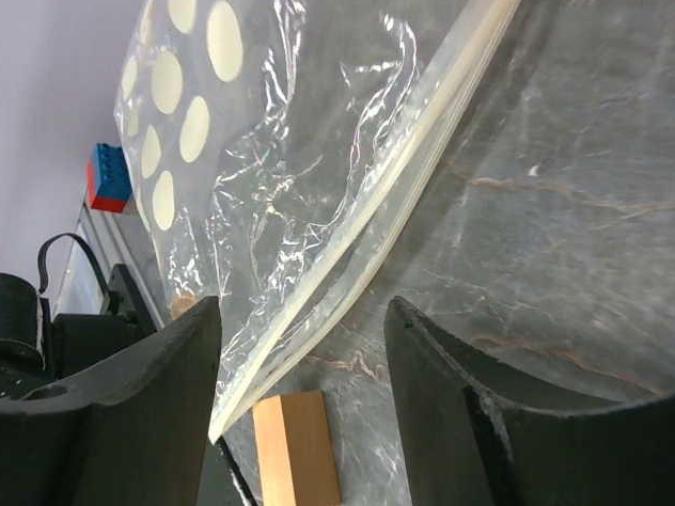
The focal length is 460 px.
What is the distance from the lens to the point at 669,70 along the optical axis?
133 millimetres

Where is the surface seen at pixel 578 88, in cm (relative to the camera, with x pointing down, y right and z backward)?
(-5.2, 7.6, -15.0)

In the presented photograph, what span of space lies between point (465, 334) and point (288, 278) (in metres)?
0.069

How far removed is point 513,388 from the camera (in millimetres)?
79

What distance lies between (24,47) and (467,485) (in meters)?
0.609

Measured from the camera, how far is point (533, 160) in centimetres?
15.9

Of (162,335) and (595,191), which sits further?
(595,191)

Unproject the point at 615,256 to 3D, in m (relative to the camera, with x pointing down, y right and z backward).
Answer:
(0.001, 0.080, -0.137)

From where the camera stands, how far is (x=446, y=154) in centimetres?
18.4

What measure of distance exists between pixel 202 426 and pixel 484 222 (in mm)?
116

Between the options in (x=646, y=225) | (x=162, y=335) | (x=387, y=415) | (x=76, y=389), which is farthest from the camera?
(x=387, y=415)

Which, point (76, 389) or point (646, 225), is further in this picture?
point (646, 225)

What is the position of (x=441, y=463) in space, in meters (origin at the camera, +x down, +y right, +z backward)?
(0.040, 0.020, -0.088)

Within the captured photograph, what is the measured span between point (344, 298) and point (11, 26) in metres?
0.512

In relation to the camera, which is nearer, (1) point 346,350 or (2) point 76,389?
(2) point 76,389

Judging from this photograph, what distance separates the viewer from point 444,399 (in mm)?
86

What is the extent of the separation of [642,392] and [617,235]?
0.143 feet

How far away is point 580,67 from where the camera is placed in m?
0.151

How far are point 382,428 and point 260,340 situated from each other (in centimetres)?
6.2

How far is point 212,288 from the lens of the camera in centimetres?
20.1

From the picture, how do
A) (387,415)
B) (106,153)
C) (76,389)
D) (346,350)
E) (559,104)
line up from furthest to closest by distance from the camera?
1. (106,153)
2. (346,350)
3. (387,415)
4. (559,104)
5. (76,389)

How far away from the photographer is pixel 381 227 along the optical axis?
7.54 inches

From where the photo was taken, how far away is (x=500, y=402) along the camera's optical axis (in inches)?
2.66
